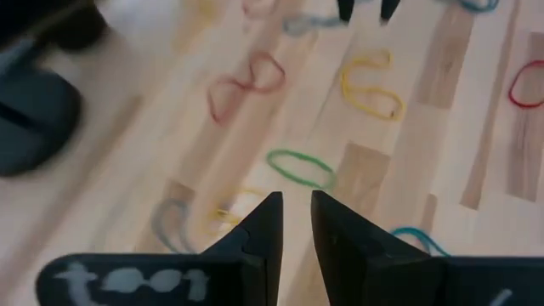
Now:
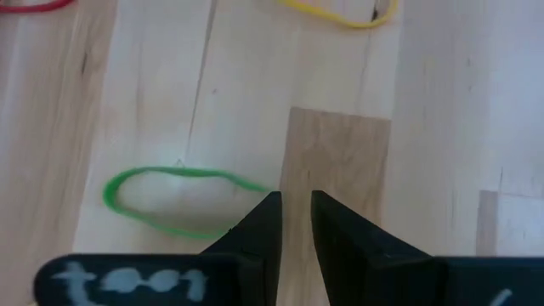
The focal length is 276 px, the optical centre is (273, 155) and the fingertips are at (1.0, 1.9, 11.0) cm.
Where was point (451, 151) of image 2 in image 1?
[417, 176]
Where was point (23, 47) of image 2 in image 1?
[250, 103]
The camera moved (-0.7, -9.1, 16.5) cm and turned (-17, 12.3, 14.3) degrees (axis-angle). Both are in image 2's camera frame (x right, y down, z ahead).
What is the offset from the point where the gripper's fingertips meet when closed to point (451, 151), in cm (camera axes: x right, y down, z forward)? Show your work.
In image 1: (417, 176)
Lens distortion: small
Corrected for the turn = (417, 176) rotated by (17, -12.3, -14.3) degrees = (343, 67)
Parallax in x = 343 - 451 = -108 px
Pixels from centre = 343 - 273 = 70 px
Depth = (focal length * move right - pixels from centre * move ahead) / parallax = (276 * (-0.7) - 70 * 16.5) / (-108) = (-193.2 - 1155) / (-108) = -1348.2 / (-108) = 12.5 cm
Right of the camera = (x - centre x) * depth / focal length = (451 - 273) * 12.5 / 276 = 8.1 cm
Down from the camera = (y - centre y) * depth / focal length = (151 - 155) * 12.5 / 276 = -0.2 cm
Offset = (right, down, depth) - fingertips = (8.1, -0.2, 12.5) - (1.0, 1.9, 11.0) = (7.1, -2.1, 1.5) cm
Between the fingers? no
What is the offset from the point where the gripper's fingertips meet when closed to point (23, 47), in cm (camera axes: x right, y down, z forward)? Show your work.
In image 1: (250, 103)
Lens distortion: small
Corrected for the turn = (250, 103) rotated by (17, -12.3, -14.3) degrees = (157, 23)
Parallax in x = 157 - 23 = 134 px
Pixels from centre = 157 - 273 = -116 px
Depth = (focal length * move right - pixels from centre * move ahead) / parallax = (276 * (-0.7) - (-116) * 16.5) / 134 = (-193.2 - (-1914)) / 134 = 1720.8 / 134 = 12.8 cm
Right of the camera: about -11.8 cm
Down from the camera: about -5.1 cm
Offset = (right, down, depth) - fingertips = (-11.8, -5.1, 12.8) - (1.0, 1.9, 11.0) = (-12.8, -7.0, 1.8) cm
Between the fingers? no
